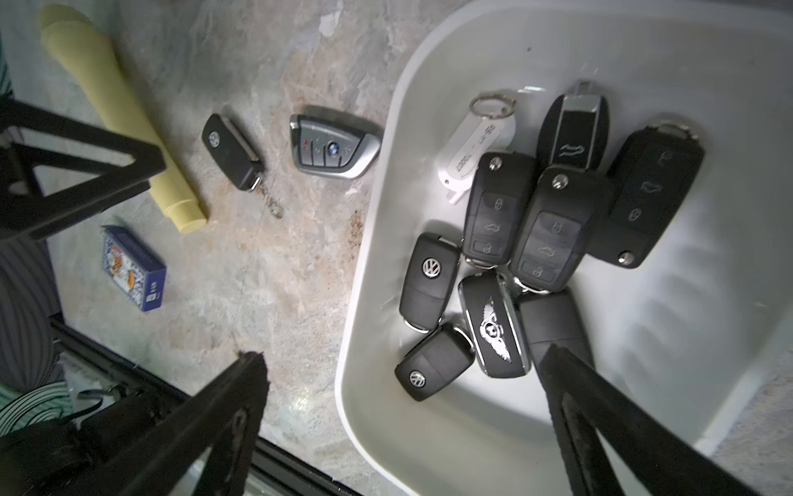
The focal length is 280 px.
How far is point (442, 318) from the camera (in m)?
0.210
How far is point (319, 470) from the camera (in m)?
0.273
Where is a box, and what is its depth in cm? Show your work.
Pixel: (130, 264)
Opposite edges: (104, 237), (162, 297)
Size in the image = √((162 - 104)² + (297 - 237)²) = 83 px
True size ≈ 9.9 cm
Depth = focal length · true size / size in the image = 280 · 9.9 / 83 = 33.4 cm
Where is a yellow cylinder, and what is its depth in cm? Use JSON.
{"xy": [72, 42], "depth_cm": 25.6}
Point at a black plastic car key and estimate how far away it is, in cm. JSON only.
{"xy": [439, 358], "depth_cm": 20.4}
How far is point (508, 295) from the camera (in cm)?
17.7
